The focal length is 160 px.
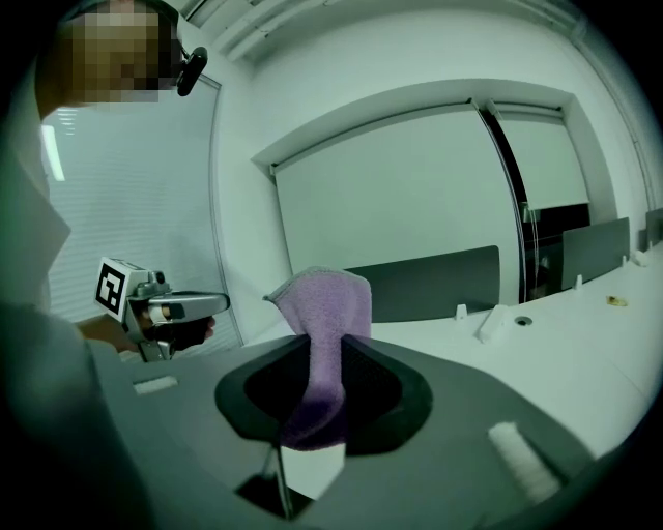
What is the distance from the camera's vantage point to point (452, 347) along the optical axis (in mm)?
355

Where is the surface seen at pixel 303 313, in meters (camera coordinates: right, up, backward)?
(-0.019, -0.037, -0.107)

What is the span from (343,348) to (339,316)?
0.072ft

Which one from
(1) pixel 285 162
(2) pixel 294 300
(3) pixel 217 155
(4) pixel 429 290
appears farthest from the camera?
(1) pixel 285 162

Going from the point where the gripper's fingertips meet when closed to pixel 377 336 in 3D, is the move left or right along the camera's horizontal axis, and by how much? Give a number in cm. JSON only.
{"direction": "right", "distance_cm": 18.1}

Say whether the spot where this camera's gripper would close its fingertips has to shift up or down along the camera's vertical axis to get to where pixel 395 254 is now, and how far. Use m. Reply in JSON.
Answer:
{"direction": "up", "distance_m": 0.090}

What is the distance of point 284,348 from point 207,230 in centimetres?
76.2

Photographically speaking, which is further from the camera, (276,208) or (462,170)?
(276,208)

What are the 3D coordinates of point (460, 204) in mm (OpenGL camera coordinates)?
(611, 267, -581)

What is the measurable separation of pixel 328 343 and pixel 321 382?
1.15 inches

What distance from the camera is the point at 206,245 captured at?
1.934ft

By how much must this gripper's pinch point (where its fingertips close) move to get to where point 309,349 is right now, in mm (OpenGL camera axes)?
(-7, -6, 10)

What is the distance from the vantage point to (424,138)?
59.0cm

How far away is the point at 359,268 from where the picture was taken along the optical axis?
2.006ft

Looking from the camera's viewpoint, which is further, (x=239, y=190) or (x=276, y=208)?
(x=276, y=208)

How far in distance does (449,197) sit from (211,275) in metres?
1.134

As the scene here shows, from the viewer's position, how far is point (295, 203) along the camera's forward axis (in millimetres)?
915

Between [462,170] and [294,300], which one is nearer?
[294,300]

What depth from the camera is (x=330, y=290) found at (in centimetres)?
11.3

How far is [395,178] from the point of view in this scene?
0.683 m

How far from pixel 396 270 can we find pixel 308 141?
2.885 ft

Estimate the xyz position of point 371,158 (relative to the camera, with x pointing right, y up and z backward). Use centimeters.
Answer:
(21.7, 53.2, -71.1)

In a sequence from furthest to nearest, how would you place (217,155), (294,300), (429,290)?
(217,155) → (429,290) → (294,300)

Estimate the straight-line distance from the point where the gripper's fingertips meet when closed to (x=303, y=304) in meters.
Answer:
0.025

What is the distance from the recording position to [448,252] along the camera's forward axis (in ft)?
2.080

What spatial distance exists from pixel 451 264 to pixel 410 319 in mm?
260

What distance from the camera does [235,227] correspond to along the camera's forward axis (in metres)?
0.716
